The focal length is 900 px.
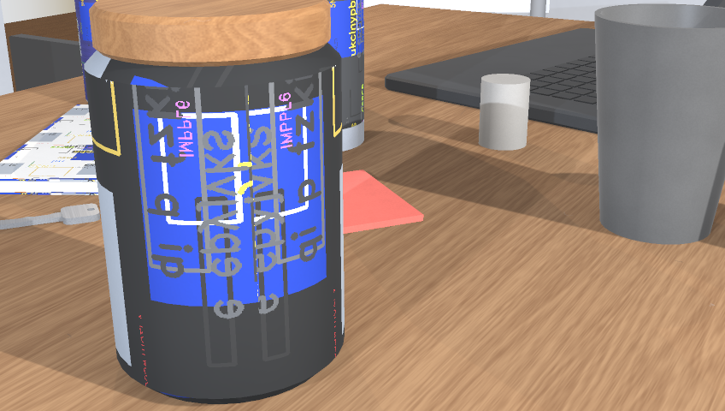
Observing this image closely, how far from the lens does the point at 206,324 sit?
297mm

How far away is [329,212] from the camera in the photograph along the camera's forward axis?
0.310 metres

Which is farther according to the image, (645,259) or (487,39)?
(487,39)

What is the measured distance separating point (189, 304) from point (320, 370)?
5.7 cm

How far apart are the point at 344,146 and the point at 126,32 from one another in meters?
0.327

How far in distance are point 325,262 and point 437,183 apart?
0.230 meters

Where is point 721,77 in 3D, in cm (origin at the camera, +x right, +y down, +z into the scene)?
(16.3, -5.8, 40.8)

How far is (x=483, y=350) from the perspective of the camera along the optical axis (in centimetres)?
34.9

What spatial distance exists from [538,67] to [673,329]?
0.453 m

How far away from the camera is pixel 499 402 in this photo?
0.315 metres

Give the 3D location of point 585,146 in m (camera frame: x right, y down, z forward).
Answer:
(0.149, -0.039, 0.602)

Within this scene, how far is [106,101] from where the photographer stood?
0.926ft

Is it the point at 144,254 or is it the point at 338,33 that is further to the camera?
the point at 338,33

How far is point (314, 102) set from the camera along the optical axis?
0.289 metres

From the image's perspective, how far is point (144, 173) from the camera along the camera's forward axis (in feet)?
0.926

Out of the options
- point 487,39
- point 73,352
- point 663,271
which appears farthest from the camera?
point 487,39

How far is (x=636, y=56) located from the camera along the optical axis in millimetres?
414

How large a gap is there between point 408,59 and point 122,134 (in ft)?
2.030

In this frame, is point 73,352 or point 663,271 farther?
point 663,271

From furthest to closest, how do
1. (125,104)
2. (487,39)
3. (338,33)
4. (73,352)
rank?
(487,39)
(338,33)
(73,352)
(125,104)

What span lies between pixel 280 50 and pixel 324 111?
0.027 meters

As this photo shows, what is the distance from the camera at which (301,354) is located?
12.34 inches

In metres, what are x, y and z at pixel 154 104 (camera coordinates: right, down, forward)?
(-0.063, -0.030, 0.272)
